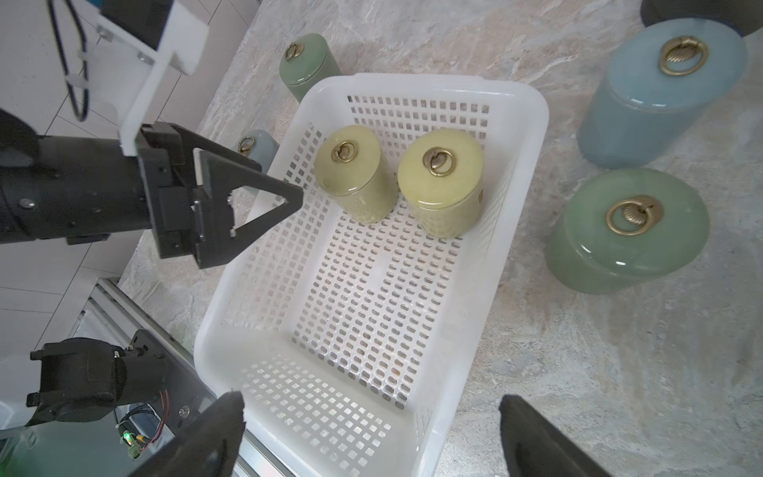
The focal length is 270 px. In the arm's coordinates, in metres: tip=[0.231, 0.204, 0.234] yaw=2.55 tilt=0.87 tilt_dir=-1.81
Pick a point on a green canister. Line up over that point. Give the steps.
Green canister: pixel (632, 229)
Spot straight below the gripper: (449, 367)
Error right in the image ≈ 0.145 m
Error up in the image ≈ 0.093 m
Image right, in the arm's axes = (cos(yaw), sin(yaw)) = (cos(2.55), sin(2.55)) = (-0.830, 0.558)
Image up, in the arm's axes = (-sin(yaw), cos(yaw)) = (-0.558, -0.830)
Move = error right × image right + error up × image up = 0.145 × (-0.830, 0.558) + 0.093 × (-0.558, -0.830) = (-0.172, 0.004) m
Target = tip + move = (0.231, 0.204) + (-0.172, 0.004) = (0.059, 0.208) m
Length of the move = √((-0.172)² + 0.004²) = 0.172 m
Lined up before moving (within 0.02 m)? 0.172 ≥ 0.02, so no
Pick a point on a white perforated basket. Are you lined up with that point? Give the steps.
White perforated basket: pixel (343, 325)
Spot straight below the gripper: (449, 367)
Error right in the image ≈ -0.132 m
Error up in the image ≈ 0.045 m
Image right, in the arm's axes = (cos(yaw), sin(yaw)) = (cos(2.55), sin(2.55)) = (-0.830, 0.558)
Image up, in the arm's axes = (-sin(yaw), cos(yaw)) = (-0.558, -0.830)
Move = error right × image right + error up × image up = -0.132 × (-0.830, 0.558) + 0.045 × (-0.558, -0.830) = (0.084, -0.111) m
Target = tip + move = (0.231, 0.204) + (0.084, -0.111) = (0.315, 0.093) m
Length of the move = √(0.084² + (-0.111)²) = 0.139 m
Lined up (within 0.02 m)? 0.139 ≥ 0.02, so no
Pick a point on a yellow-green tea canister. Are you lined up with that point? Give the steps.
Yellow-green tea canister: pixel (353, 173)
Spot straight below the gripper: (449, 367)
Error right in the image ≈ -0.071 m
Error up in the image ≈ 0.183 m
Image right, in the arm's axes = (cos(yaw), sin(yaw)) = (cos(2.55), sin(2.55)) = (-0.830, 0.558)
Image up, in the arm's axes = (-sin(yaw), cos(yaw)) = (-0.558, -0.830)
Move = error right × image right + error up × image up = -0.071 × (-0.830, 0.558) + 0.183 × (-0.558, -0.830) = (-0.043, -0.192) m
Target = tip + move = (0.231, 0.204) + (-0.043, -0.192) = (0.188, 0.012) m
Length of the move = √((-0.043)² + (-0.192)²) = 0.197 m
Lined up (within 0.02 m)? 0.197 ≥ 0.02, so no
